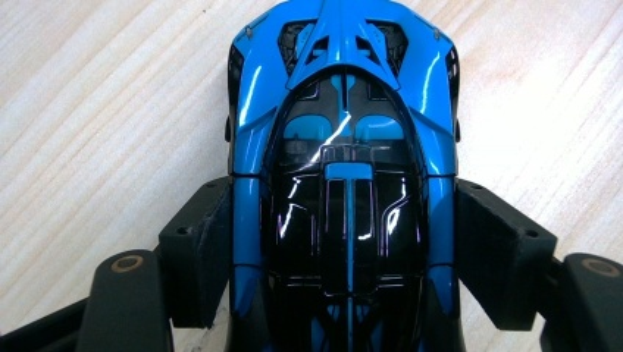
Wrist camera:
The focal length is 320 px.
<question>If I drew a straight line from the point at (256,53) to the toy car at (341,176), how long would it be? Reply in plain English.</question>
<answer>They're about 3.8cm apart.</answer>
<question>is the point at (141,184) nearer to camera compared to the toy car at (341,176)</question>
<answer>No</answer>
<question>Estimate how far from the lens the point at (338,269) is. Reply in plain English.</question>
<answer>The camera is 7.4cm from the point at (338,269).</answer>
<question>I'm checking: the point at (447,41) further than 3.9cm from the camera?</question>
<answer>Yes</answer>
